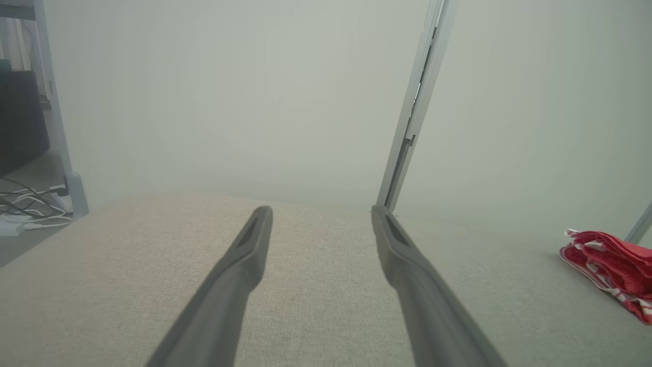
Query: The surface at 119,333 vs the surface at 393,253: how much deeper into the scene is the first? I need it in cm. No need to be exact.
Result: 13
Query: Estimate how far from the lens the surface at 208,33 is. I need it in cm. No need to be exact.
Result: 59
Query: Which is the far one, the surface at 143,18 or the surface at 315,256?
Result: surface at 143,18
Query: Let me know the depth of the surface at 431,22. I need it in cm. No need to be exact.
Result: 62
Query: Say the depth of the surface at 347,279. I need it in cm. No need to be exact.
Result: 31
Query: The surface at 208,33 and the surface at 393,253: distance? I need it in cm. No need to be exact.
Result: 73
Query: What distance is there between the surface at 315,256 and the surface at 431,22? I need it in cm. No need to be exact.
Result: 66
